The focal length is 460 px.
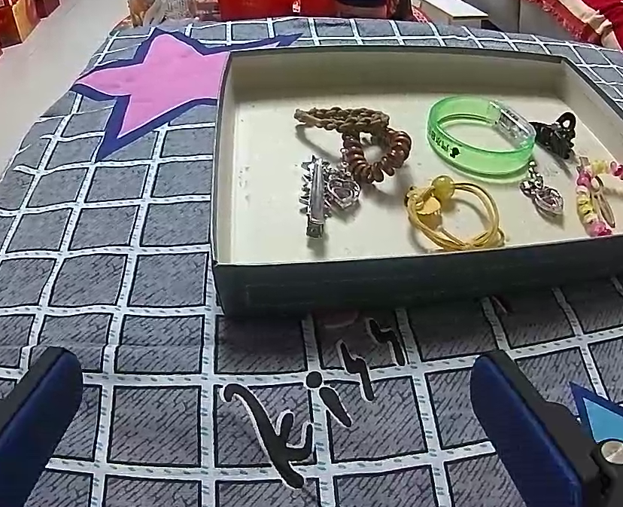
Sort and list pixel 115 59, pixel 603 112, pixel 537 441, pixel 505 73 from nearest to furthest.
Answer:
pixel 537 441 → pixel 603 112 → pixel 505 73 → pixel 115 59

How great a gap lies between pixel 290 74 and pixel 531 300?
0.23m

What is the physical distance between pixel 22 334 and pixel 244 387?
112 millimetres

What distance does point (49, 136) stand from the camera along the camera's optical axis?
0.30 metres

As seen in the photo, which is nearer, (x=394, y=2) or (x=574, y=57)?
(x=574, y=57)

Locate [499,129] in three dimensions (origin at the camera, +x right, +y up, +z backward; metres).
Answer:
(0.136, 0.086, -0.304)

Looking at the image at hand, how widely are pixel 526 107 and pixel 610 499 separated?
13.56 inches

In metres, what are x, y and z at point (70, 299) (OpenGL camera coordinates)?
(-0.117, -0.024, -0.205)

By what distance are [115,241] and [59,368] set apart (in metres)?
0.16

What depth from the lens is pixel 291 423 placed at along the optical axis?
0.17m

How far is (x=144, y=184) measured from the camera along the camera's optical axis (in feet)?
0.87

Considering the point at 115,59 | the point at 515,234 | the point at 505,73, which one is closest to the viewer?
the point at 515,234

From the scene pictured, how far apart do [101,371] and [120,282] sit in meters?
0.05

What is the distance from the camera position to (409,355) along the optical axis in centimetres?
19.1

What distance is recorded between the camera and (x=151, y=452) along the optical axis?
159 millimetres

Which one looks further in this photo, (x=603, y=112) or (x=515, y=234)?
(x=603, y=112)

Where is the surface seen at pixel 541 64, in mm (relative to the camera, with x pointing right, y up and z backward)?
(200, 156, -339)

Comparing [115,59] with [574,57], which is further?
[574,57]

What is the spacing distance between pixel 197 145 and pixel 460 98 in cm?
18.8

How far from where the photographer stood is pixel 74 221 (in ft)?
0.80

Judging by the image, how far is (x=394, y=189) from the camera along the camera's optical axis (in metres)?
0.26

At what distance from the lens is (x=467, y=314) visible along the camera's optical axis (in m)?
0.21

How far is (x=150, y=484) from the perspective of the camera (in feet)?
0.49
